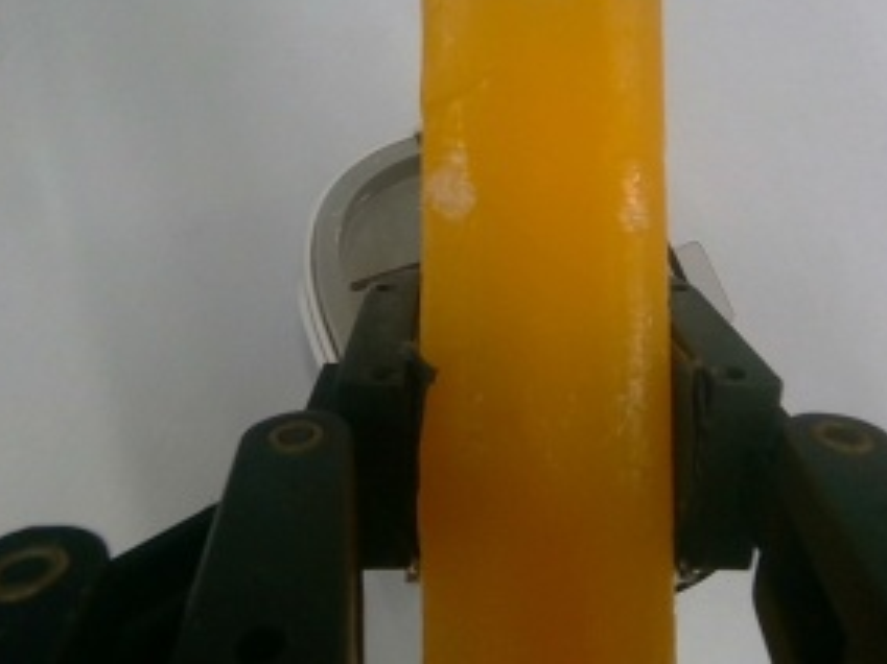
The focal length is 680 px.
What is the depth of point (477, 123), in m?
0.085
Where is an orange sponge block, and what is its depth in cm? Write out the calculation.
Pixel: (540, 302)
Opposite edges: (421, 305), (669, 305)
Size in pixels = 669 - 421 = 248 px
Actual size ≈ 3.1 cm
Depth = focal length · actual size / size in pixels = 680 · 3.1 / 248 = 8.5 cm
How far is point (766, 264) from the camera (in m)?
0.218
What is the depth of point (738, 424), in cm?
7.6
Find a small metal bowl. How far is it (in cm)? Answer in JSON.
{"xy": [346, 249], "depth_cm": 16.0}
